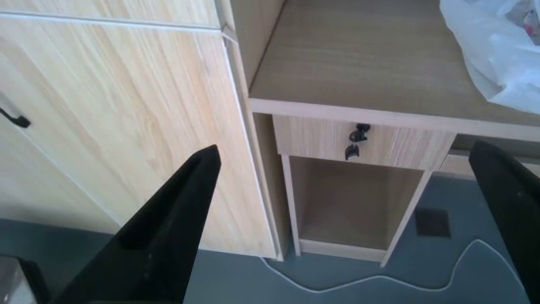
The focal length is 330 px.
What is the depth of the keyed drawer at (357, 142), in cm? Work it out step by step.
Physical size ≈ 27.5 cm
Edge pixels: (275, 134), (447, 152)
Apparent size = √((447 - 275)² + (152 - 134)²) = 173 px
Distance from the camera = focal length · physical size / apparent size = 330 · 27.5 / 173 = 52.5 cm
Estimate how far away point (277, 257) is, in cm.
93.7
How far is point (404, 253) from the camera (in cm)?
101.4
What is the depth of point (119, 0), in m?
0.353
